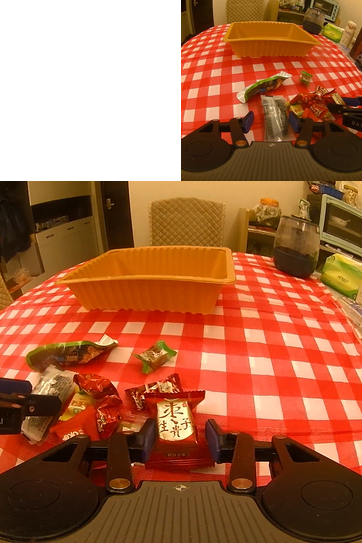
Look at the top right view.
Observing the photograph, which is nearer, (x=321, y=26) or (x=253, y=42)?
(x=253, y=42)

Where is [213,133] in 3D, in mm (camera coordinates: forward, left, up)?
(68, 45, -34)

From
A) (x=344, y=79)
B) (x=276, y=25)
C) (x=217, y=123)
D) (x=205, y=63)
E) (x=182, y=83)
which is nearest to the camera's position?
(x=217, y=123)

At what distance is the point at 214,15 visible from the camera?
96.0cm

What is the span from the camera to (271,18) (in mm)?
1032

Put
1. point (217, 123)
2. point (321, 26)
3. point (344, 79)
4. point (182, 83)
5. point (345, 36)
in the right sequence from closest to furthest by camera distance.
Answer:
point (217, 123)
point (182, 83)
point (344, 79)
point (345, 36)
point (321, 26)

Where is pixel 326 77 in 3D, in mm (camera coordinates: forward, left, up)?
(278, -164, 39)

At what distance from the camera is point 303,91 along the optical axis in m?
0.230

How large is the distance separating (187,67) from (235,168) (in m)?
0.325

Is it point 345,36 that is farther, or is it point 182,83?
point 345,36

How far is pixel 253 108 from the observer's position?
0.620 ft

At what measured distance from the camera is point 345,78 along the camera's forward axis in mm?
292

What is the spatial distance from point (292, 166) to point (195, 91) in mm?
242

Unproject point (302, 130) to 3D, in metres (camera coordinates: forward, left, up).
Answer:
(0.077, -0.025, -0.033)

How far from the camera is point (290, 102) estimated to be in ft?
0.637

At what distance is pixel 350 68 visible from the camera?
13.63 inches

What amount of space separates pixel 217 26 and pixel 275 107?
24.62 inches

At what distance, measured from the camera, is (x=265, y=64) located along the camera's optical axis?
0.275 meters

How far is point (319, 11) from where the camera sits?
0.420m

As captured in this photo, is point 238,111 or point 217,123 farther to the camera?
point 238,111

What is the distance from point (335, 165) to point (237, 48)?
284mm

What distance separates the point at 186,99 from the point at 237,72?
144 millimetres

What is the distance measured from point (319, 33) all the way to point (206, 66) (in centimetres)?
68.1
